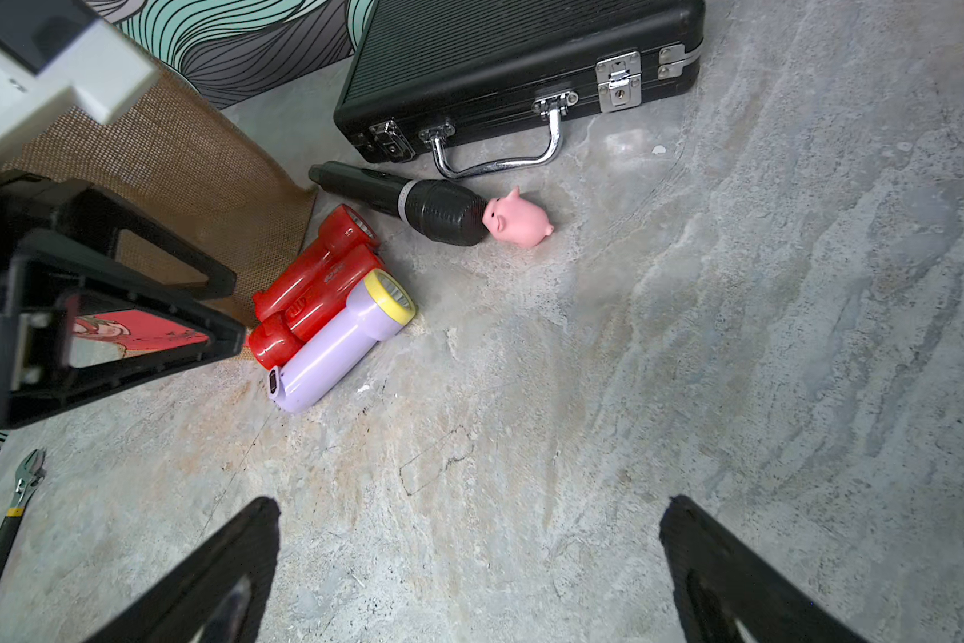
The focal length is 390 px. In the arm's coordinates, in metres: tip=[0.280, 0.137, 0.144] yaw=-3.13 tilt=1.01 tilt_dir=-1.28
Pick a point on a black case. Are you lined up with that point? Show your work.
Black case: at (487, 35)
Spot straight below the gripper: (568, 520)
Offset right in the picture: about -0.013 m
Offset up in the picture: about 0.321 m
Picture right, in the arm's axes = (cos(yaw), sin(yaw)) = (cos(-3.13), sin(-3.13)) = (-1.000, -0.012)
Picture up, in the arm's axes = (-sin(yaw), cos(yaw)) = (0.012, -1.000)
Move = offset right * picture right + offset up * picture up = -0.013 * (-1.000, -0.012) + 0.321 * (0.012, -1.000) = (0.017, -0.321) m
Goal = tip + move = (0.280, 0.137) + (0.017, -0.321) = (0.297, -0.184) m
Distance to move = sqrt(0.017^2 + (-0.321)^2) = 0.321 m
Lined up (within 0.02 m)? 0.321 >= 0.02, so no
